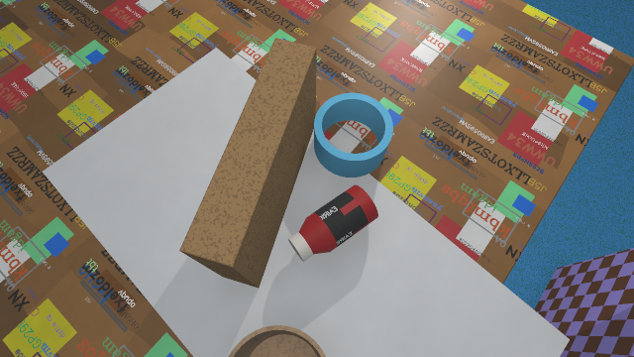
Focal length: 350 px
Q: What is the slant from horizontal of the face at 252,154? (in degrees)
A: 0°
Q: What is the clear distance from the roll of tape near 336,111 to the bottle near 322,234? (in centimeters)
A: 2.2 cm
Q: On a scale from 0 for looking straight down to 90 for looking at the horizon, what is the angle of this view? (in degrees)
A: 23°
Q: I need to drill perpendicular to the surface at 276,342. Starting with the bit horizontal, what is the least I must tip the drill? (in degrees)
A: 89°
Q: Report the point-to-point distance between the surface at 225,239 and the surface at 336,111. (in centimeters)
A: 24.5 cm
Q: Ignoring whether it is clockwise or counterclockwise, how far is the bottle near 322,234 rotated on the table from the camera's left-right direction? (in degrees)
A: 36°
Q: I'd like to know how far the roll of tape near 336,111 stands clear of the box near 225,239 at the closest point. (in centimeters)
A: 0.5 cm
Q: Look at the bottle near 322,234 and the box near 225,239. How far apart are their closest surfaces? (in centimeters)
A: 1.7 cm
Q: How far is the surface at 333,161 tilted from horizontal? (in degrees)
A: 89°
